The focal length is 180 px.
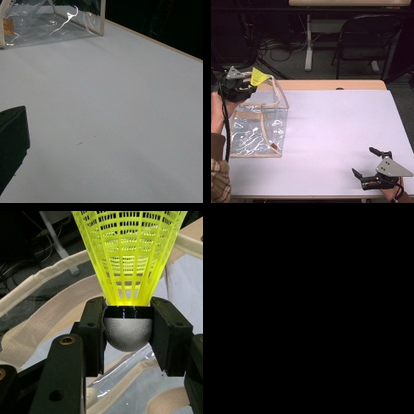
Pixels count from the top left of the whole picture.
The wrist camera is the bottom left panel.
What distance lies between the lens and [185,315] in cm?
31.0

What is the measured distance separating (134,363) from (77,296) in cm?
14.9

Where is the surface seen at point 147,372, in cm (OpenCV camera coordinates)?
(7.0, 9.0, 27.1)

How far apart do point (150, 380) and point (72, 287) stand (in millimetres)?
176

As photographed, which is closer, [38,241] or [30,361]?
[30,361]

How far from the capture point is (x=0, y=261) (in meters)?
1.575

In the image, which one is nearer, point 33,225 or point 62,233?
point 33,225

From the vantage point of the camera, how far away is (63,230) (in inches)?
69.46

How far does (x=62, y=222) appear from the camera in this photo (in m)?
1.714

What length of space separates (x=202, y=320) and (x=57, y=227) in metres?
1.640

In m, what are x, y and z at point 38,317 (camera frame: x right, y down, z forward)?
(-0.063, 0.005, 0.188)

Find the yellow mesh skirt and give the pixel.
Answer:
[130, 252]

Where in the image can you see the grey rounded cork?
(128, 333)

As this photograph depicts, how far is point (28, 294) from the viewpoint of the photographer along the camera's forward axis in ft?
0.535

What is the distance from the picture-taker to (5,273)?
5.123ft

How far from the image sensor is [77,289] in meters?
0.197

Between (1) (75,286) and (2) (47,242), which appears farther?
(2) (47,242)

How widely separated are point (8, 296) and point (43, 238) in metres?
1.742
